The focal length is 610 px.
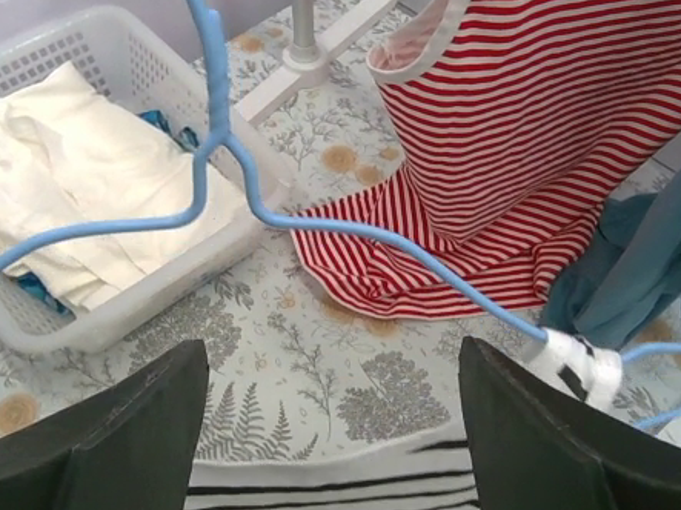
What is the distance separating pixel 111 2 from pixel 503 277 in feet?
1.724

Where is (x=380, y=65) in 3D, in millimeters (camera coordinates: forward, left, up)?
(397, -26, 123)

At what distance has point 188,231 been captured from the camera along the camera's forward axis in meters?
0.561

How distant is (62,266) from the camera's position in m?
0.523

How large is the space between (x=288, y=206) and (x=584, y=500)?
575 mm

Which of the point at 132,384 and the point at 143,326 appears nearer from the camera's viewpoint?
the point at 132,384

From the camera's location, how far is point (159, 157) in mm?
613

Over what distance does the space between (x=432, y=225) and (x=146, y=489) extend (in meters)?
0.443

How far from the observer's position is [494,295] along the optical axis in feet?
1.887

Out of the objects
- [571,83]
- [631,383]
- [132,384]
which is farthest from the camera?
[631,383]

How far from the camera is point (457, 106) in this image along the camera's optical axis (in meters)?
0.400

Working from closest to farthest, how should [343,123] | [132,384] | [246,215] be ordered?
1. [132,384]
2. [246,215]
3. [343,123]

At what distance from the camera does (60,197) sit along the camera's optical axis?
57.0 cm

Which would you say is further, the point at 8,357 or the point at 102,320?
the point at 8,357

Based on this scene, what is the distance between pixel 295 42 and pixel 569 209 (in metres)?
0.365

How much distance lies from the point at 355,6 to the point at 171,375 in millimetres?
761

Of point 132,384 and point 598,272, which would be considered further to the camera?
point 598,272

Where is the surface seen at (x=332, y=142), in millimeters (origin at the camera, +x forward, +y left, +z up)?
(688, 9, 127)

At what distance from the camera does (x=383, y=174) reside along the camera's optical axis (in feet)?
2.168

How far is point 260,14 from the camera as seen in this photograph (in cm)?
85.4

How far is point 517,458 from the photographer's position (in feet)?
0.326

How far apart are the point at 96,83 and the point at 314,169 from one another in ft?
0.885

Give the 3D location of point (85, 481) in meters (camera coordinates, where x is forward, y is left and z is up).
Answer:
(0.077, 0.033, -0.029)
